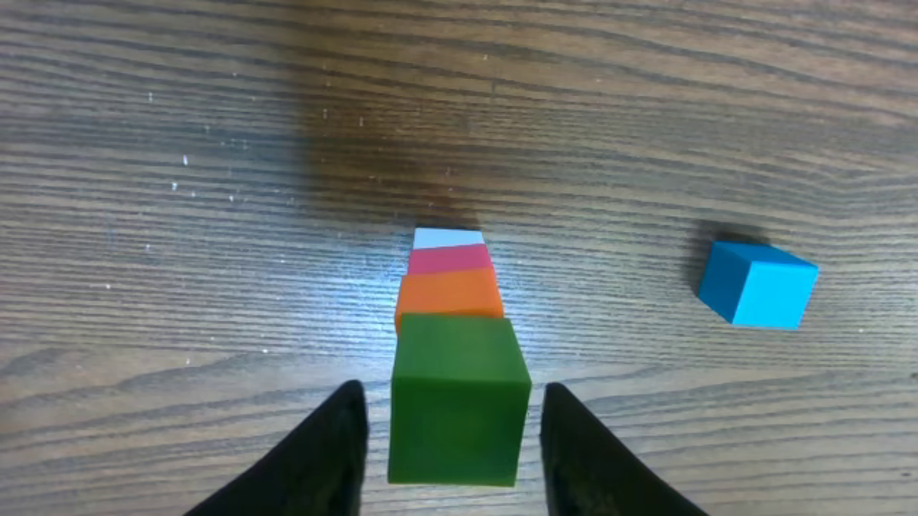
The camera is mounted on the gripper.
Q: Horizontally speaking, is the lone blue cube @ (758, 281) between the orange cube @ (448, 293) and the right edge of the image? Return JSON.
A: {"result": "yes"}
Q: After rotating the picture half a turn, is the orange cube @ (448, 293) on the left or right of the lone blue cube @ (758, 281)? Return JSON.
A: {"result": "right"}
Q: If the true camera distance of the lone blue cube @ (758, 281) were mistakenly recorded as the distance of the green cube @ (458, 402), would the recorded value for the green cube @ (458, 402) be too high or too low? Return JSON.
A: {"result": "too high"}
Q: Turn the image a quarter turn anticlockwise: which of the green cube @ (458, 402) or the lone blue cube @ (758, 281) is then nearer the right-hand edge? Return JSON.
A: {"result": "the green cube"}
Q: A curtain is lowered over the photo from its top edge. Which of the lone blue cube @ (758, 281) or the green cube @ (458, 402) gets covered first? Return JSON.
A: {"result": "the lone blue cube"}
